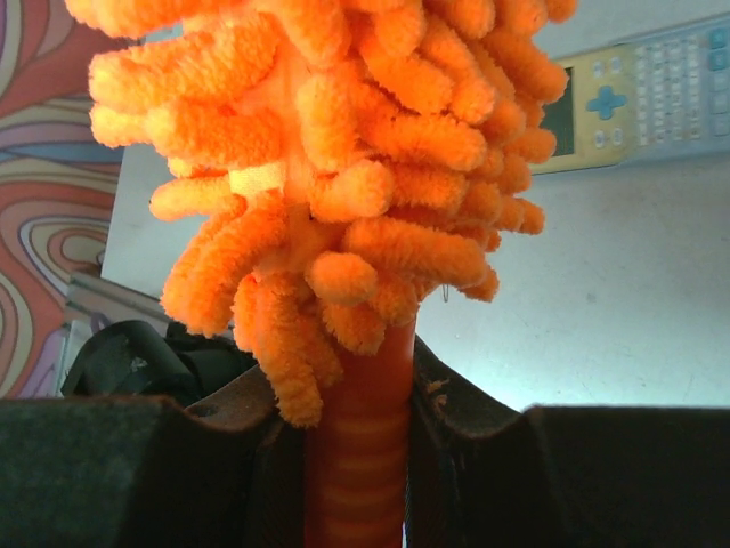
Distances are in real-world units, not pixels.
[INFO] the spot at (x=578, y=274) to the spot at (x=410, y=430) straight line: 0.261 m
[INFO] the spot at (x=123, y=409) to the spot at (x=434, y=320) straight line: 0.325 m
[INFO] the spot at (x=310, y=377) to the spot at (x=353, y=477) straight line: 0.028 m
